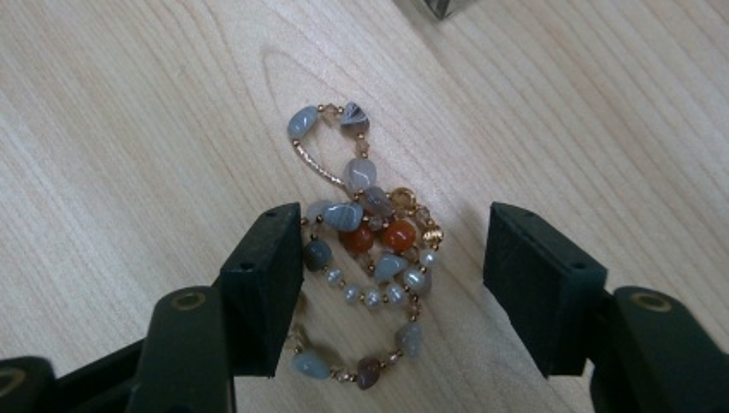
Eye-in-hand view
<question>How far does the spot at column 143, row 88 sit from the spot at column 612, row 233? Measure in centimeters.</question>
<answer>~15.2 cm</answer>
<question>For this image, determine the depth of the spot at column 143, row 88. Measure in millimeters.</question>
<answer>~114 mm</answer>
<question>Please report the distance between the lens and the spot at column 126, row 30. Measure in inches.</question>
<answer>~4.5 in</answer>
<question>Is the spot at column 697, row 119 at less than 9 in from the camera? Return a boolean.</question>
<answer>True</answer>
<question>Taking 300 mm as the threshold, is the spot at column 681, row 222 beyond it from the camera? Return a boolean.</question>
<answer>False</answer>
